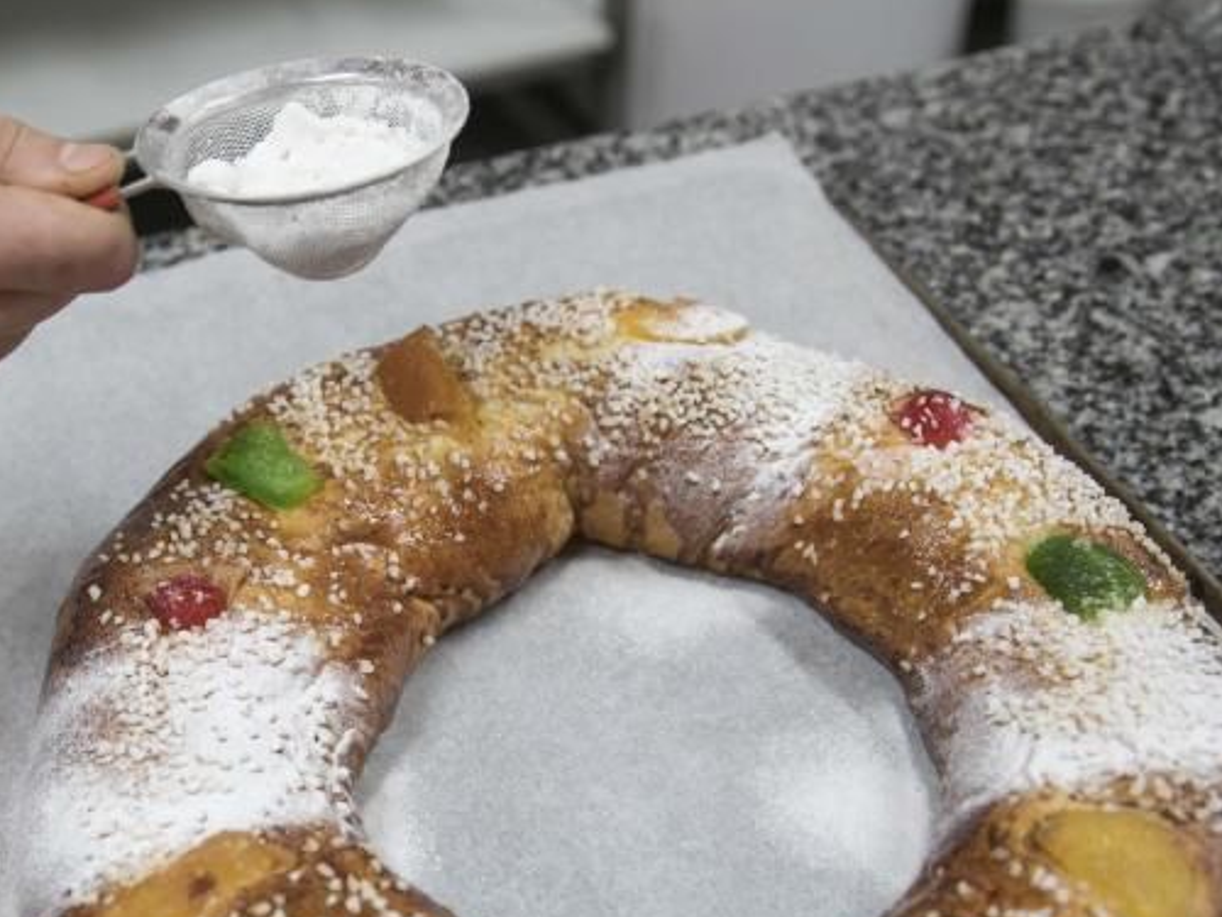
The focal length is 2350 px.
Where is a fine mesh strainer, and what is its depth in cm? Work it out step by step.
Position in the image: (321, 209)
Edges: (123, 189), (453, 138)
Span in pixels = √((453 - 123)² + (189 - 138)²) = 334 px
True span ≈ 8.0 cm
Distance from the camera = focal length × true span / span in pixels = 2350 × 8.0 / 334 = 56.3 cm
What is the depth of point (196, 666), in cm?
54.2
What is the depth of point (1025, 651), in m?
0.532
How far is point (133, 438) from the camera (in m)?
0.648
